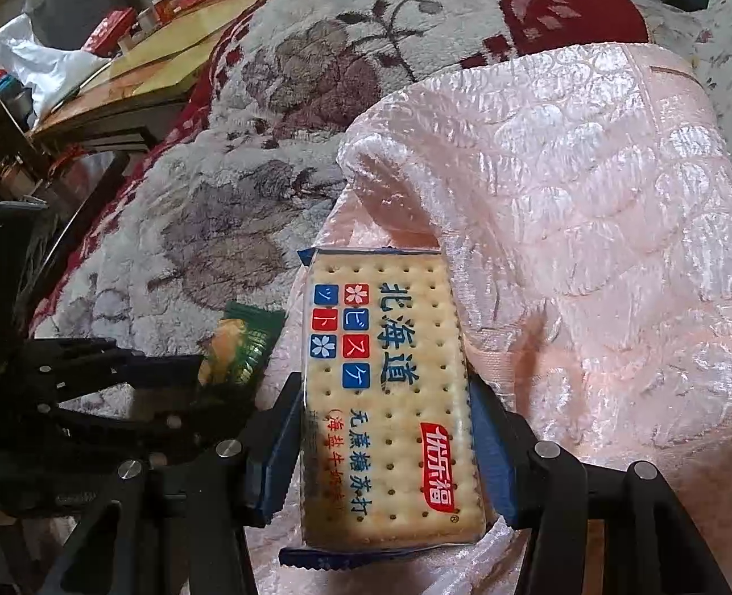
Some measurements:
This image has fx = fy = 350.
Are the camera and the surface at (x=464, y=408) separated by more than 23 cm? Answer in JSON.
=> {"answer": false}
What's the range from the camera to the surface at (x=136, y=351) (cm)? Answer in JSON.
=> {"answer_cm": 20.3}
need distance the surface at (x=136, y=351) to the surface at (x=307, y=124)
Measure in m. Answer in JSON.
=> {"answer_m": 0.245}
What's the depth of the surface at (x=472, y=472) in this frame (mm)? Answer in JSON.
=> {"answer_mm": 93}
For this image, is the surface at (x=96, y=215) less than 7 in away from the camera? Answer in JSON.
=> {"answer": false}
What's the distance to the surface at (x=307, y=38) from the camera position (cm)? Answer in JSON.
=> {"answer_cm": 27.0}
